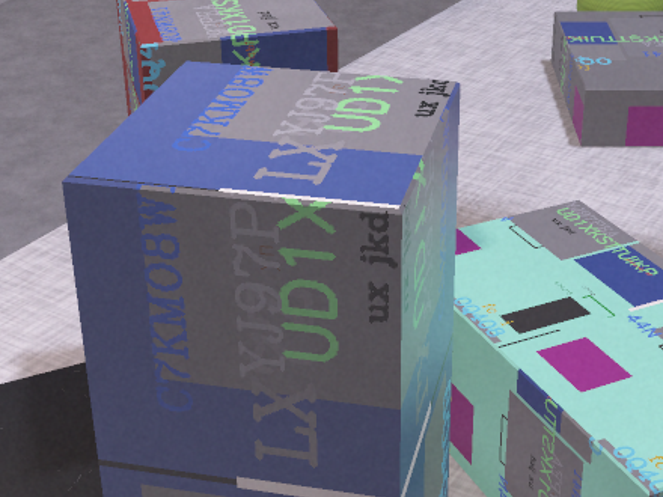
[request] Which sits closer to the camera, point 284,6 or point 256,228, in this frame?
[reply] point 256,228
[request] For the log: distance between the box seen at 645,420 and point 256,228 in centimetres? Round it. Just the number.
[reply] 20
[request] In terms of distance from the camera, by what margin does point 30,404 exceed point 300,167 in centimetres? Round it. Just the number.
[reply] 26
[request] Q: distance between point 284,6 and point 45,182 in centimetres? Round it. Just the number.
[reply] 250
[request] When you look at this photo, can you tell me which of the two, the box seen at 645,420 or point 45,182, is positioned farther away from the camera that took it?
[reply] point 45,182
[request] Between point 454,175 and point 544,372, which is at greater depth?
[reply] point 544,372
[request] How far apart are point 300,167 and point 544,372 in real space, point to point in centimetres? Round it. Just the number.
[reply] 19
